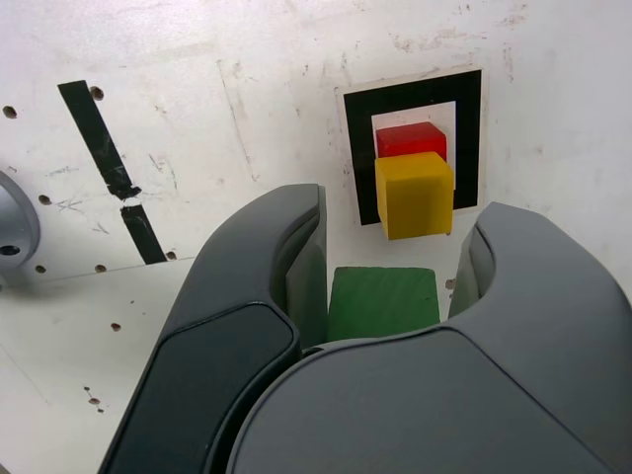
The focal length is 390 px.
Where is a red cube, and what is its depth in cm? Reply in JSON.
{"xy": [418, 137], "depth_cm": 25.5}
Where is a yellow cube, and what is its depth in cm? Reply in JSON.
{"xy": [416, 183], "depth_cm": 22.4}
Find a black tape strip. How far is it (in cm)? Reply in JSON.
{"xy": [80, 103], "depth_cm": 27.1}
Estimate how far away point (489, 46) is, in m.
0.26
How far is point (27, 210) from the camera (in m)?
0.30
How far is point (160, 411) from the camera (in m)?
0.06
